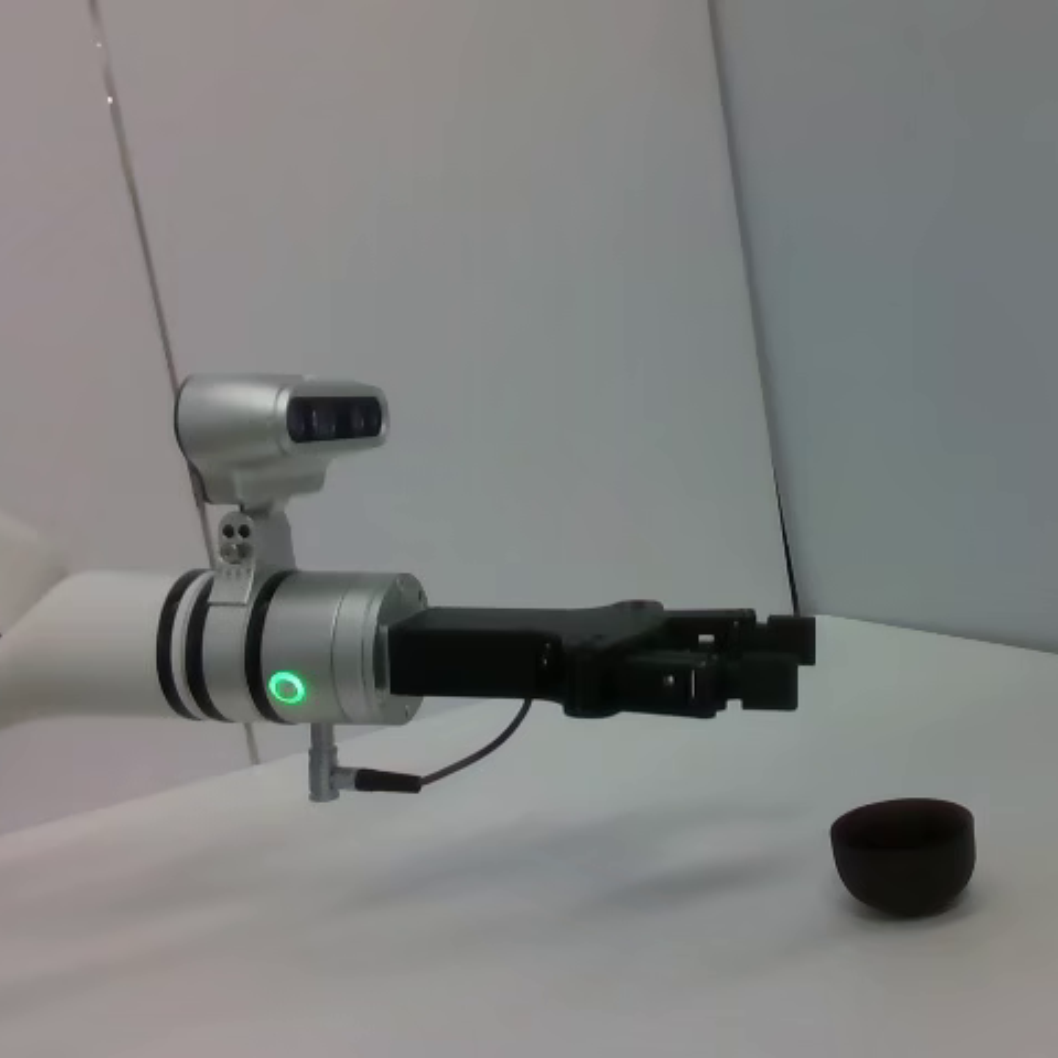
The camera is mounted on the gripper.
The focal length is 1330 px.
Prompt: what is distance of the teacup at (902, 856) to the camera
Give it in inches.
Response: 18.2 inches

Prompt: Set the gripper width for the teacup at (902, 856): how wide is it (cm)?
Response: 5.0 centimeters

